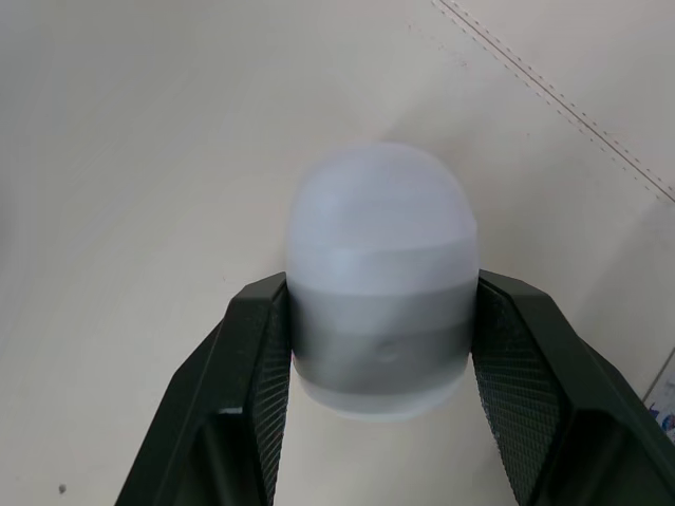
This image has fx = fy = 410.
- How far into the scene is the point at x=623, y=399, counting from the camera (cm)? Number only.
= 5.9
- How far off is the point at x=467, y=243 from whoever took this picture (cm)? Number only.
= 8.2
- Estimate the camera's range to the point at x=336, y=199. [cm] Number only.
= 8.1
